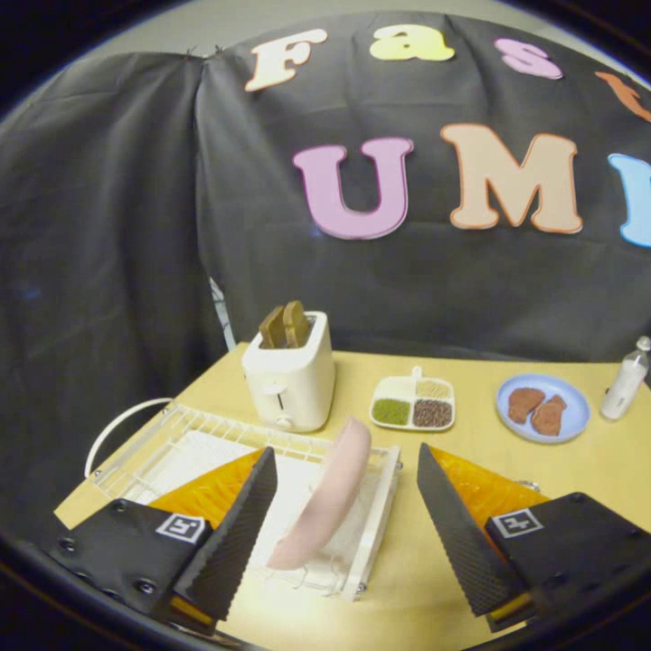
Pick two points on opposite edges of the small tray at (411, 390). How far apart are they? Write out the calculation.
Actual size: about 16.2 cm
Edges: (372, 398), (454, 398)
Size in pixels = 454 - 372 = 82 px
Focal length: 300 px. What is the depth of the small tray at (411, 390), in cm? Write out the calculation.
Depth = focal length * actual size / size in pixels = 300 * 16.2 / 82 = 59.3 cm
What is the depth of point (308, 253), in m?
0.820
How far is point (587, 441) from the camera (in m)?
0.382
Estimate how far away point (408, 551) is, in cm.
28.1
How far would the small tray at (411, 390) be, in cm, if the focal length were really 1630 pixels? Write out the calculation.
Depth = focal length * actual size / size in pixels = 1630 * 16.2 / 82 = 322.0 cm
